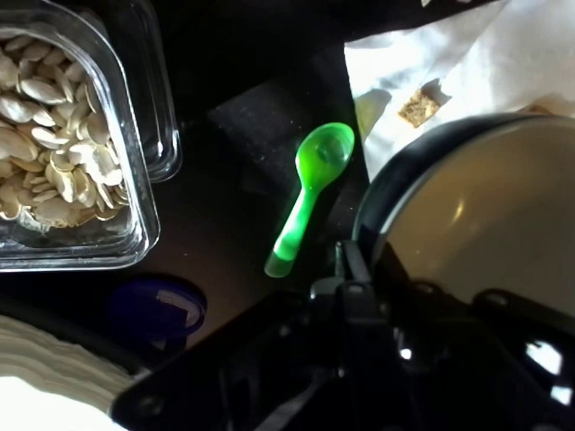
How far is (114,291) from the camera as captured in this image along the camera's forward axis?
1.256 ft

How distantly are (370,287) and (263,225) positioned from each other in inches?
8.21

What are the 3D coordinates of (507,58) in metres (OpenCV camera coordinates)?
(0.120, -0.086, 0.241)

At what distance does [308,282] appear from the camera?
38.4 cm

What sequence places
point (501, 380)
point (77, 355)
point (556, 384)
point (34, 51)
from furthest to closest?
point (77, 355)
point (34, 51)
point (556, 384)
point (501, 380)

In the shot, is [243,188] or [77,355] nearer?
[243,188]

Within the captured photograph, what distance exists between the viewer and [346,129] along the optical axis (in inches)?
10.52

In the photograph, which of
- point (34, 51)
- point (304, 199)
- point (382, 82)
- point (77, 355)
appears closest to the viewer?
point (34, 51)

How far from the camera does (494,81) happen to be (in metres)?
0.250

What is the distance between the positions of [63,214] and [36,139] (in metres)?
0.043

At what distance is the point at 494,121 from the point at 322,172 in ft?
0.464

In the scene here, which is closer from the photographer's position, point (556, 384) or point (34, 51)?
point (556, 384)

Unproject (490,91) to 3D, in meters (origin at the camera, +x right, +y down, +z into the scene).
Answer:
(0.118, -0.072, 0.255)

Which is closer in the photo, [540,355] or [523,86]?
[540,355]

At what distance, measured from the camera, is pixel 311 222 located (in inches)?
13.06

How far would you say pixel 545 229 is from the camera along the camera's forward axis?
18.4cm

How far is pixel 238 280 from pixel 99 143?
195 millimetres

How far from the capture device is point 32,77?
0.637 ft

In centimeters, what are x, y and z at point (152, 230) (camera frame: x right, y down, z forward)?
(-7.1, 0.8, 23.2)

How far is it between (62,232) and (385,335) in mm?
213

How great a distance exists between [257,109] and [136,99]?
6.8 cm

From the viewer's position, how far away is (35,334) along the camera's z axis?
363 mm

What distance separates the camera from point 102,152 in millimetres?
216
